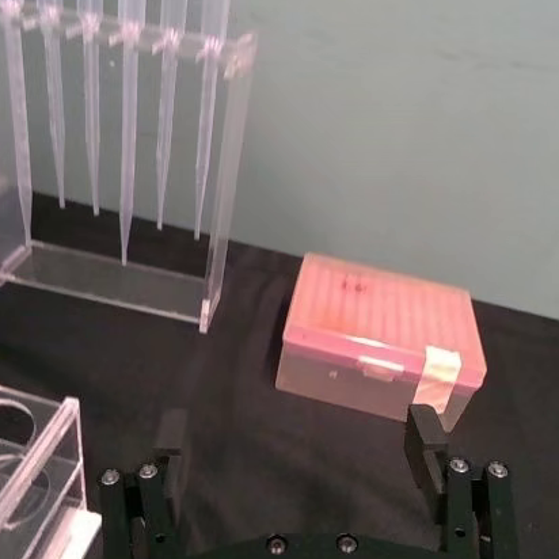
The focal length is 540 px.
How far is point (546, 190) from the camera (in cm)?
71.4
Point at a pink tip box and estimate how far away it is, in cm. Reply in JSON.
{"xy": [377, 342], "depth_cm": 30.7}
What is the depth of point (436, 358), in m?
0.302
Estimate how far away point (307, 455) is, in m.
0.298
